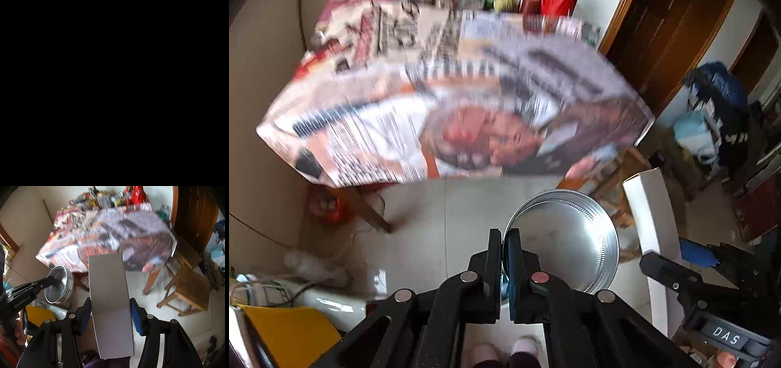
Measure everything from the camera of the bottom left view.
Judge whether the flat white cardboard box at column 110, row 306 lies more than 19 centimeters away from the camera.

No

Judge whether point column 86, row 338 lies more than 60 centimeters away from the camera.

Yes

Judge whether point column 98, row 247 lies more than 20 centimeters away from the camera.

Yes

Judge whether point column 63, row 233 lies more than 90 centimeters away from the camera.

No

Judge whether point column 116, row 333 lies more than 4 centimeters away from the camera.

Yes

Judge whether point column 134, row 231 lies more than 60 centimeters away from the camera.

No

